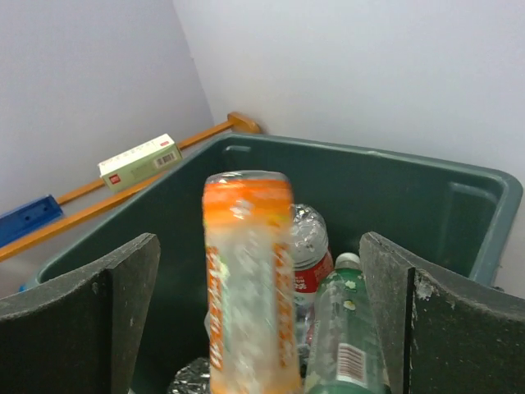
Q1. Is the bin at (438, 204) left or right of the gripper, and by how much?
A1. right by 0.148 m

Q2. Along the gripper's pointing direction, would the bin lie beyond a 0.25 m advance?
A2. no

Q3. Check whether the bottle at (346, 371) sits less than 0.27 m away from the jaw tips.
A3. yes

